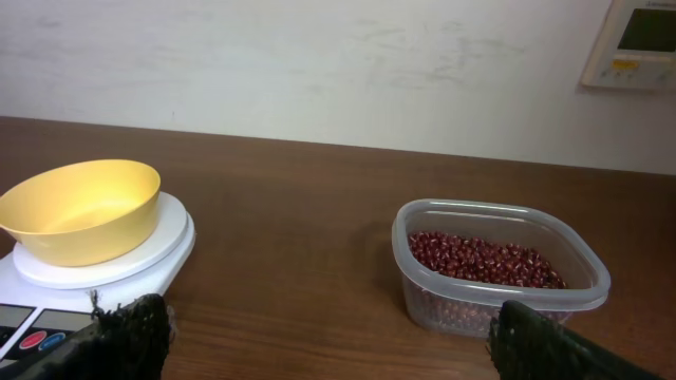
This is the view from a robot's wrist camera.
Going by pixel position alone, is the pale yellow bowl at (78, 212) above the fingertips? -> yes
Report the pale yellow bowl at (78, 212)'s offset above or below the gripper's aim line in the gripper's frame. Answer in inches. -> down by 3.5 inches
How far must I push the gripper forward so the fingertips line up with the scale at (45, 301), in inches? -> 5.3 inches
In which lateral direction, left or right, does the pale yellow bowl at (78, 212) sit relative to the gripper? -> left
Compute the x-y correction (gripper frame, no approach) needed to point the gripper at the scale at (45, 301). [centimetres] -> left by 22.9 centimetres and down by 12.0 centimetres
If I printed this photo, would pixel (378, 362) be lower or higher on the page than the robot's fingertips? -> lower
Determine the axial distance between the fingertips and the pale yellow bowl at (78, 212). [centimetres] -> 21.9 centimetres
